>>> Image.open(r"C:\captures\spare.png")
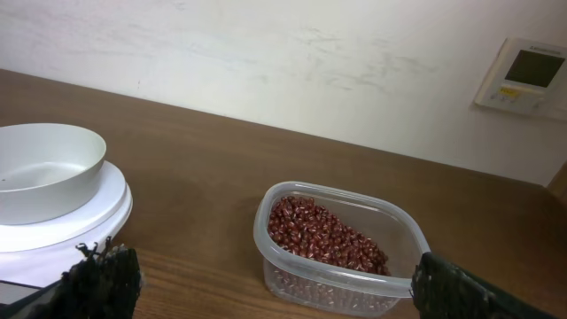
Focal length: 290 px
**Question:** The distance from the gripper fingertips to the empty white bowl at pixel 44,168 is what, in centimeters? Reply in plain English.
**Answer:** From the end effector fingertips to the empty white bowl at pixel 44,168 it is 33.2 centimetres.

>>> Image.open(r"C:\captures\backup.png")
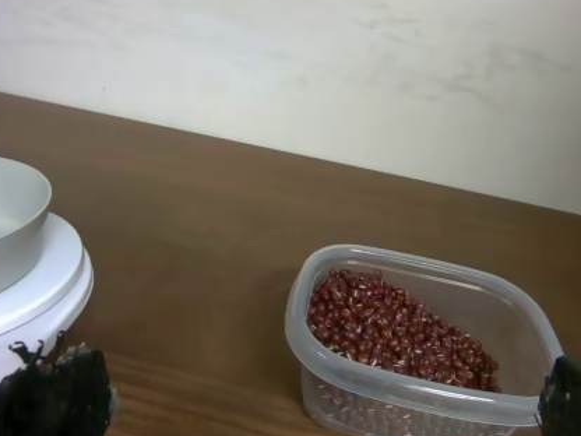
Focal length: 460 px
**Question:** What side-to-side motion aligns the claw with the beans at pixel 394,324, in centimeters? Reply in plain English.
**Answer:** The arm's lateral step to align the jaws with the beans at pixel 394,324 is 3.7 centimetres right.

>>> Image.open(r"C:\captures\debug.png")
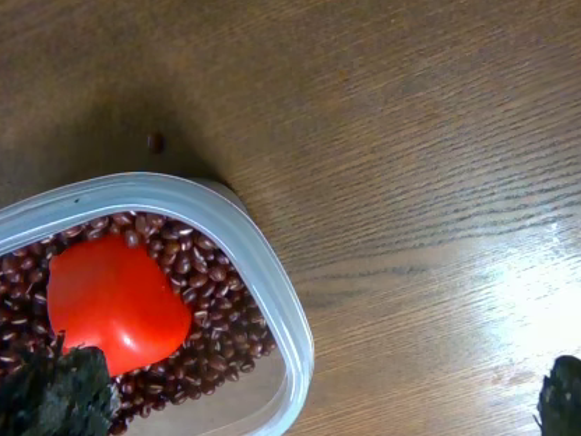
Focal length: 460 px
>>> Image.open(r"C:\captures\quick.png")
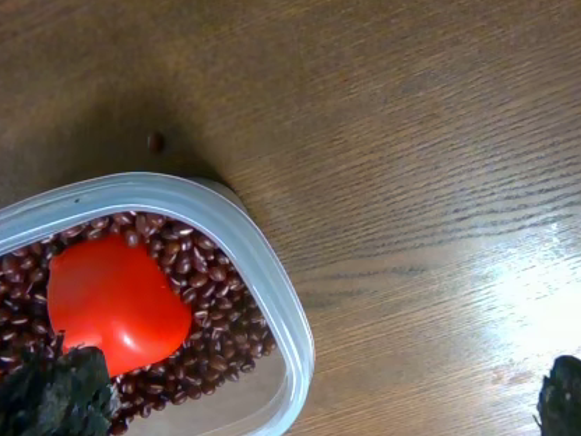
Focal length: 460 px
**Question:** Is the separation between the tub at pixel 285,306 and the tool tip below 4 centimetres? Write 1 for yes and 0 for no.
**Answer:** 0

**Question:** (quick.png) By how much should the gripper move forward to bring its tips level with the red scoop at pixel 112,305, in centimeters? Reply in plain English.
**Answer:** The fingertips would draw level with the red scoop at pixel 112,305 after a forward move of 6.6 centimetres.

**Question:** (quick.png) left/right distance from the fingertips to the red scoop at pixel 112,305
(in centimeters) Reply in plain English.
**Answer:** Measured left/right from the fingertips, the red scoop at pixel 112,305 sits 8.2 centimetres left.

